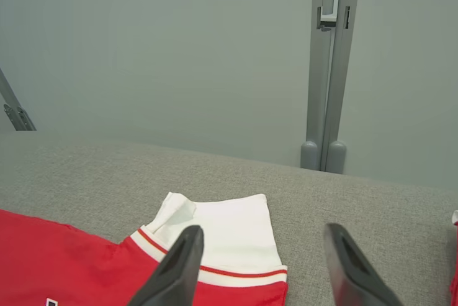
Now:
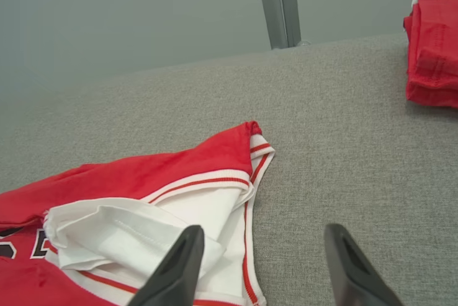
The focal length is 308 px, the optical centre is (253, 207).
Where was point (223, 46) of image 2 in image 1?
[258, 126]
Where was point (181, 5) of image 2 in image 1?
[227, 80]
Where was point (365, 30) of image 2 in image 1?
[402, 149]
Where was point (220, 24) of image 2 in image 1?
[260, 107]
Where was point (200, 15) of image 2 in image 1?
[243, 94]
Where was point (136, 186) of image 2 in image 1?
out of view
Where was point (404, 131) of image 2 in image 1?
out of view
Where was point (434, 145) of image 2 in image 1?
out of view
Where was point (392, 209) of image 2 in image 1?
out of view
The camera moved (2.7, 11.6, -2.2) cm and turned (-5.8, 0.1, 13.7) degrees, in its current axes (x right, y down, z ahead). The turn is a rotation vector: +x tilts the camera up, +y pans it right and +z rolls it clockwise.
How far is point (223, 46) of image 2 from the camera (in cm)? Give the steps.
In image 1: (258, 126)
Lens distortion: small
With the camera's turn undone = (258, 126) rotated by (5.8, -0.1, -13.7) degrees = (234, 93)
Disparity in y = 93 - 46 = 47 px
Pixels from centre = 93 - 207 = -114 px
Depth = (focal length * move down - pixels from centre * move ahead) / disparity = (308 * 11.6 - (-114) * (-2.2)) / 47 = (3572.8 - 250.8) / 47 = 3322 / 47 = 70.7 cm
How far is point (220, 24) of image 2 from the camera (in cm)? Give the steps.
In image 1: (260, 107)
Lens distortion: small
With the camera's turn undone = (260, 107) rotated by (5.8, -0.1, -13.7) degrees = (231, 73)
Disparity in y = 73 - 24 = 49 px
Pixels from centre = 73 - 207 = -134 px
Depth = (focal length * move down - pixels from centre * move ahead) / disparity = (308 * 11.6 - (-134) * (-2.2)) / 49 = (3572.8 - 294.8) / 49 = 3278 / 49 = 66.9 cm
